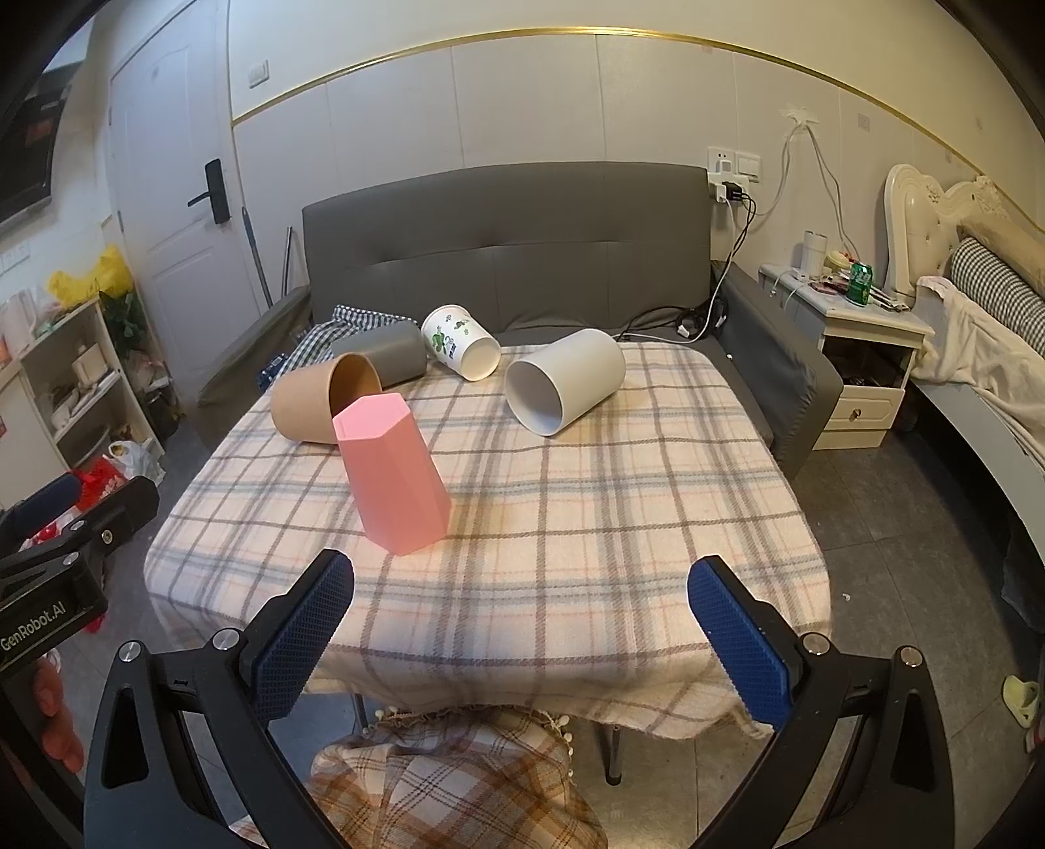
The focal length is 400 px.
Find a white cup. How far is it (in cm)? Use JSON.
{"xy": [455, 337], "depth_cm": 42.1}
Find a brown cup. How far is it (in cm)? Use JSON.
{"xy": [310, 396], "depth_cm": 31.7}
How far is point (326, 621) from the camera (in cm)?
8.6
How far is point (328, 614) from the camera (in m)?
0.087
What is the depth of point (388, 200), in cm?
90.8
